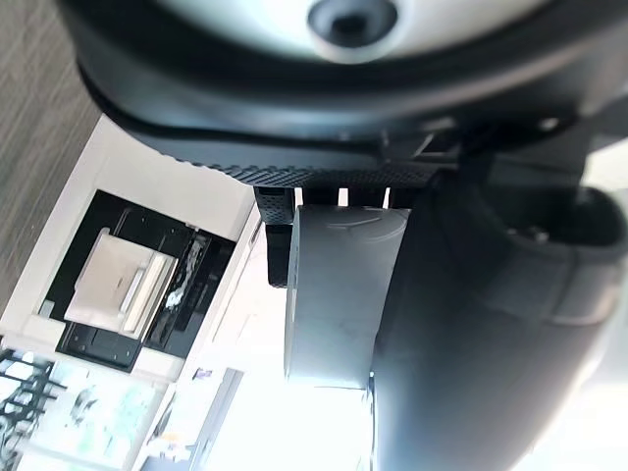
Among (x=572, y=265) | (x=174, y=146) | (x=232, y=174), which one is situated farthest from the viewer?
(x=232, y=174)

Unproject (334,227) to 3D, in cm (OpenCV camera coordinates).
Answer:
(0.2, -0.8, 10.6)

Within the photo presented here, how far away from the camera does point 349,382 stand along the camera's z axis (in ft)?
0.334

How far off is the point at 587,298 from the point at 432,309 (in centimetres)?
2.1

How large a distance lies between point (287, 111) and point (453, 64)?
0.085 ft

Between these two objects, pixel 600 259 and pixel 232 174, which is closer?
pixel 600 259

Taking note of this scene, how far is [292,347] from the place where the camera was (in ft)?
0.323

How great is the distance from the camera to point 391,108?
0.152ft

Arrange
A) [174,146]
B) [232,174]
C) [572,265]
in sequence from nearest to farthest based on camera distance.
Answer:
[572,265]
[174,146]
[232,174]

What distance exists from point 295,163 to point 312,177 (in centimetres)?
1.7

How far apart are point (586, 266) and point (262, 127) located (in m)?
0.054

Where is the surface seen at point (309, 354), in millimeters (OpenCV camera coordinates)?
(-6, 35, 99)

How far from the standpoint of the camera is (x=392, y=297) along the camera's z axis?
0.068 m

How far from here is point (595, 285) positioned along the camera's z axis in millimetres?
40

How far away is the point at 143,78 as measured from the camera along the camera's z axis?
0.153 ft

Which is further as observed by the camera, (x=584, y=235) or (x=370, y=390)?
(x=370, y=390)

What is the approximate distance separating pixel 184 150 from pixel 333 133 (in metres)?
0.033

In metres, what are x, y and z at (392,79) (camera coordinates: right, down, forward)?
(0.010, -0.026, 0.044)

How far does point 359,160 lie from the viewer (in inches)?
2.34

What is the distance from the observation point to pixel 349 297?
0.315 feet

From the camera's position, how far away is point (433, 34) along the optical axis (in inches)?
1.59

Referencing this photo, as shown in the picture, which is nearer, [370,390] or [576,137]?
[576,137]
